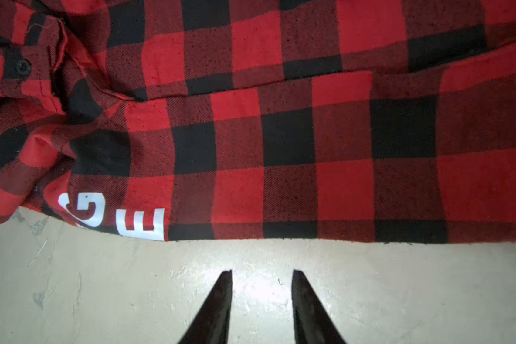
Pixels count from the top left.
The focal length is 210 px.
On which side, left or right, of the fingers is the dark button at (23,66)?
The answer is left.

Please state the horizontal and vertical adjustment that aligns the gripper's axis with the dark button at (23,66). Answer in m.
Go 0.195 m left and 0.083 m up.

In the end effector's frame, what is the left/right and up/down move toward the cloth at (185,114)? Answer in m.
The gripper should go 0.060 m left and 0.050 m up.

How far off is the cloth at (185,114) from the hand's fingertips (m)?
The cloth at (185,114) is 0.131 m away.

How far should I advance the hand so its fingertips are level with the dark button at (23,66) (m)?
0.128 m ahead.

